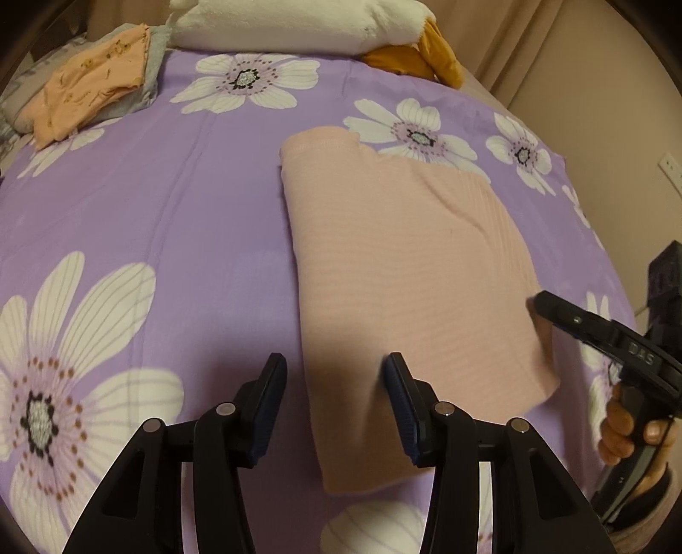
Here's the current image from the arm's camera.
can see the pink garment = 1
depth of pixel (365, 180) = 17.0 cm
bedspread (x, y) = (140, 205)
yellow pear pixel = Not in frame
